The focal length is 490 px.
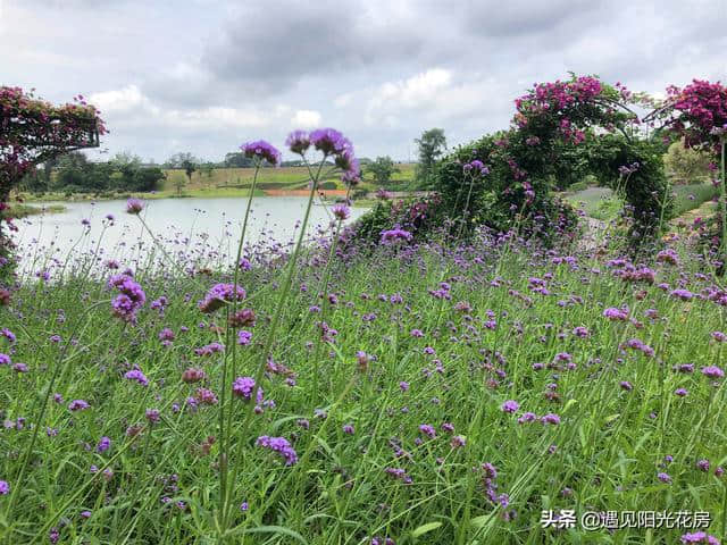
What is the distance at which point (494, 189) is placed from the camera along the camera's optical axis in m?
7.71

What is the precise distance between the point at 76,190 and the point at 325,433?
9.43m

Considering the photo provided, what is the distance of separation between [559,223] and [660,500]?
5520mm

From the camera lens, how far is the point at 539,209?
24.3 ft

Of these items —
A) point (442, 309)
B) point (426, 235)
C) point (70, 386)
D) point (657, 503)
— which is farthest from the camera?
point (426, 235)

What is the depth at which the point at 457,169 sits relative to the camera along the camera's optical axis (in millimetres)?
7746

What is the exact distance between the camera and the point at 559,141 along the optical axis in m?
7.41

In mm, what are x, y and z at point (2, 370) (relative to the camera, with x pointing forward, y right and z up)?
(2568, -1885, -514)

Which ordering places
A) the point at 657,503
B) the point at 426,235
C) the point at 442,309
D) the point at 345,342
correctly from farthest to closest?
the point at 426,235 > the point at 442,309 > the point at 345,342 > the point at 657,503

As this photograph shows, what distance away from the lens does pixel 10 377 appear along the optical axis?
245 centimetres

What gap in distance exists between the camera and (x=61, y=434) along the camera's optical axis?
213 centimetres

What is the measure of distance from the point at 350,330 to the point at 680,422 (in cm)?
208

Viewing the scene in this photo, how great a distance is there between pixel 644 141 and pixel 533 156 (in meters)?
1.68

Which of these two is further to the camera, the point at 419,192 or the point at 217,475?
the point at 419,192

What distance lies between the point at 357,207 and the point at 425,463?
6640mm

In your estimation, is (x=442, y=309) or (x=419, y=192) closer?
(x=442, y=309)

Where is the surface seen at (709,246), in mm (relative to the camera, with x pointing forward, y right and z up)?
(7113, 5007, 370)

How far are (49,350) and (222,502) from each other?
2.23 meters

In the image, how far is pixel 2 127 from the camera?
634 cm

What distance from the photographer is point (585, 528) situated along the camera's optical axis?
5.39 ft

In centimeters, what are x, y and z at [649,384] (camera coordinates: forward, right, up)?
(289, 168, -66)

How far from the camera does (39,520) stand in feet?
5.87

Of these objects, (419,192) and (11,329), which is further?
(419,192)
